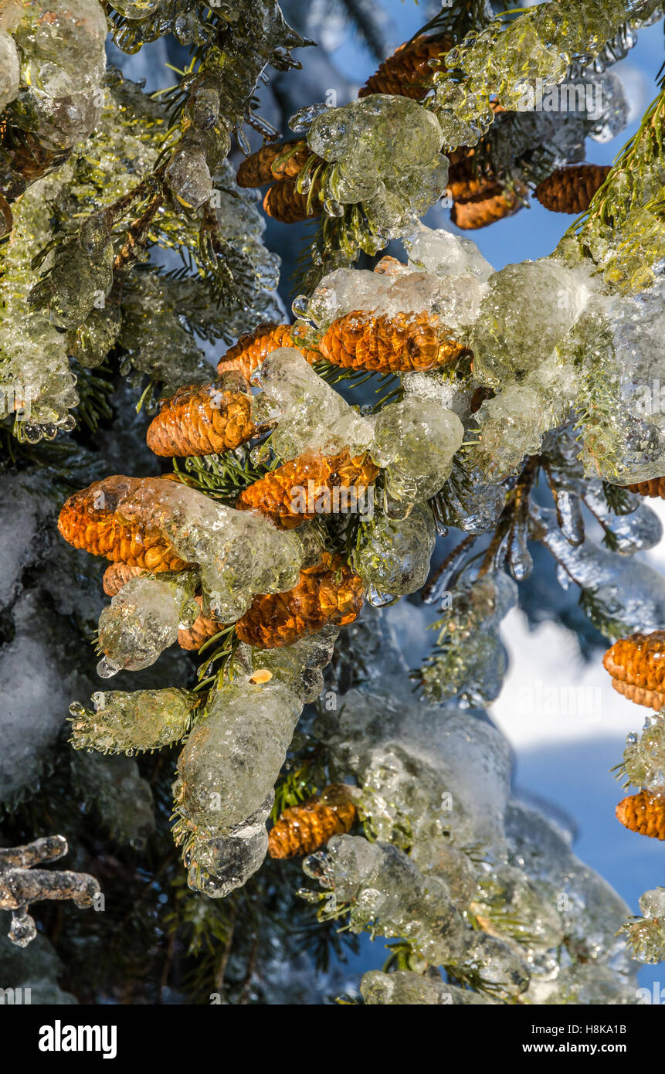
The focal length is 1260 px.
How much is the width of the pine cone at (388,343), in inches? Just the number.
0.7
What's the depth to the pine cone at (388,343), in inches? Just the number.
16.4
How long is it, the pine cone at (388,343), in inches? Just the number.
1.9
